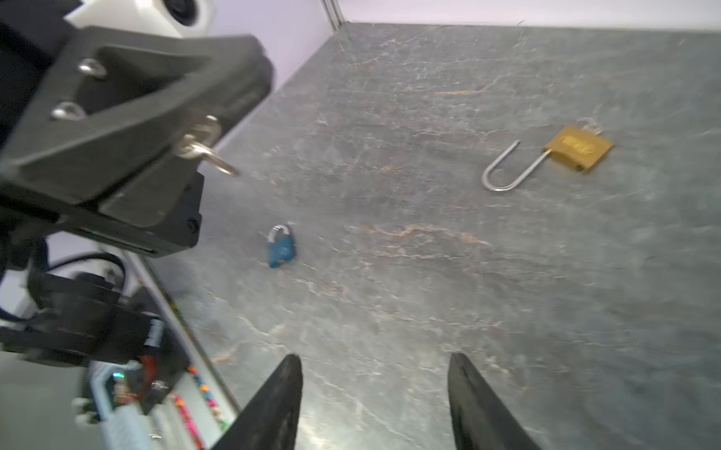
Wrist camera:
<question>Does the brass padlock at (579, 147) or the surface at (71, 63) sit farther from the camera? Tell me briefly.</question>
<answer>The brass padlock at (579, 147), I'd say.</answer>
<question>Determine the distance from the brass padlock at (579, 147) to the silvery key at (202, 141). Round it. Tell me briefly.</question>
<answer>roughly 39 cm</answer>
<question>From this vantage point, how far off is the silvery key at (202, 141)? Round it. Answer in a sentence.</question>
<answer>Its depth is about 10 cm.</answer>
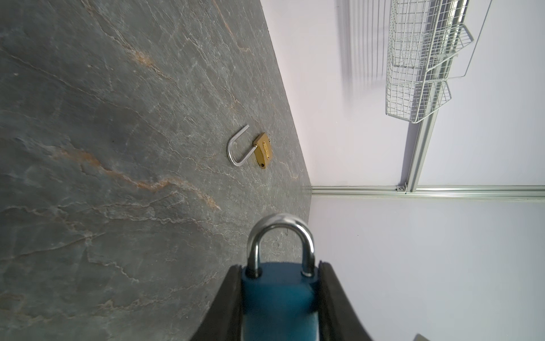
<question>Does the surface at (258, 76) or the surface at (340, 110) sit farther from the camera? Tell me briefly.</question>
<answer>The surface at (340, 110), I'd say.</answer>
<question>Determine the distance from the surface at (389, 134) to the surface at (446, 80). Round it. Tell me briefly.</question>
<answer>roughly 20 cm</answer>
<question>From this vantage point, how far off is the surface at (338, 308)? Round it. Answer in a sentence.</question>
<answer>Its depth is about 7 cm.</answer>
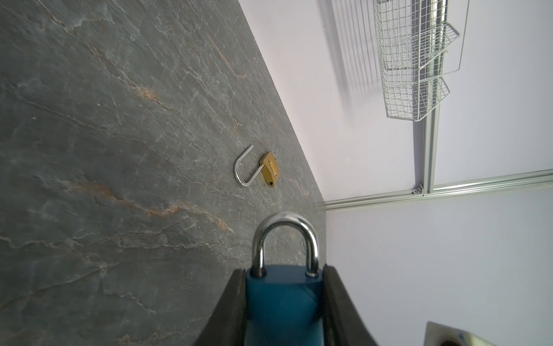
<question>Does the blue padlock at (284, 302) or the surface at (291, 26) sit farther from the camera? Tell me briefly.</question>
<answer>The surface at (291, 26), I'd say.</answer>
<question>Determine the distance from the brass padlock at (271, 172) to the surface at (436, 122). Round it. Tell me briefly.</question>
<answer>roughly 52 cm</answer>
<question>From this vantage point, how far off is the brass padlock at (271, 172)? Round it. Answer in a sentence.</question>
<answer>Its depth is about 39 cm.</answer>
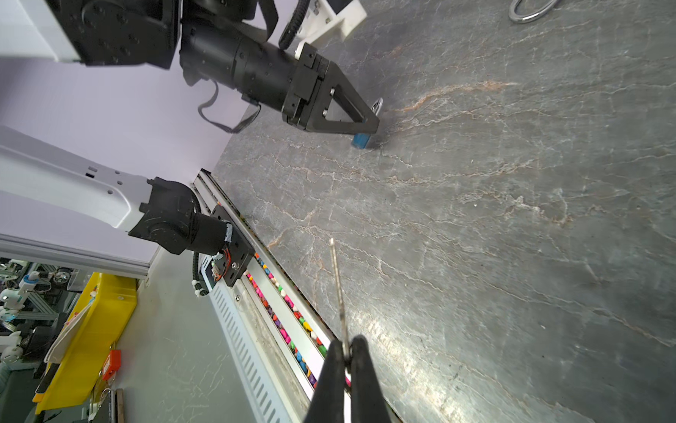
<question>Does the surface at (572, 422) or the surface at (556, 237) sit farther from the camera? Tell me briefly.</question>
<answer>The surface at (556, 237), I'd say.</answer>
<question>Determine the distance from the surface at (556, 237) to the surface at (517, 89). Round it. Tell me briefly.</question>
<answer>roughly 14 cm</answer>
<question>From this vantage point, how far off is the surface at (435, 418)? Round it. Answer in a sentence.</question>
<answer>Its depth is about 20 cm.</answer>
